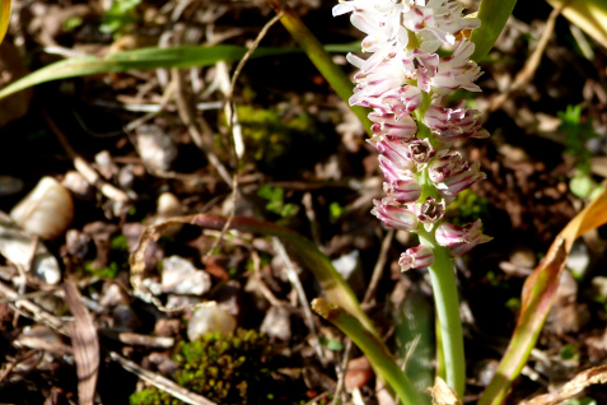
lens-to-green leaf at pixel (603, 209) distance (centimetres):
29.1
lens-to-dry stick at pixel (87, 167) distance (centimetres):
35.2
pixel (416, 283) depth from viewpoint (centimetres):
32.5
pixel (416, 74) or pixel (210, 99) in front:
pixel (416, 74)
